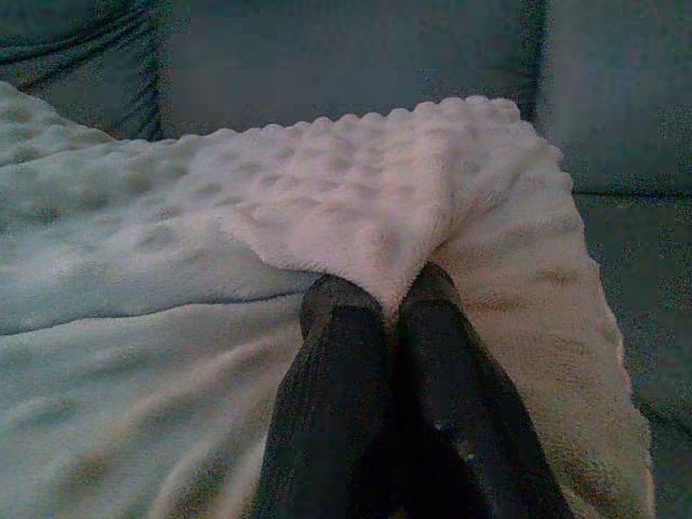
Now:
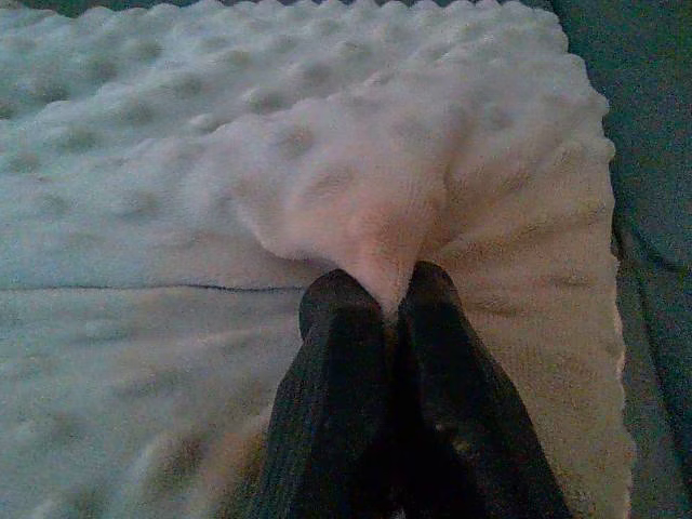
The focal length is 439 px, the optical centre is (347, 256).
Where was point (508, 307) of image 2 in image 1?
moved
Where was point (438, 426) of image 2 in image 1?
on the gripper
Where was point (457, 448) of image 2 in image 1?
on the gripper
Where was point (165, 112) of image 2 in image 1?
hidden
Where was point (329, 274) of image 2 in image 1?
on the gripper
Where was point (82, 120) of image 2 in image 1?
hidden
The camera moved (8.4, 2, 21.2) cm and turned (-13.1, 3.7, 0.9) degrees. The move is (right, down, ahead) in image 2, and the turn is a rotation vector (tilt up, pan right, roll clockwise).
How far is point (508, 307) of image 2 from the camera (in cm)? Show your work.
In image 1: it moved, so can't triangulate
Depth ≈ 10.6 cm
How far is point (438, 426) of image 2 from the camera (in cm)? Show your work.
In image 1: it moves with the camera, so can't triangulate
Depth ≈ 5.8 cm
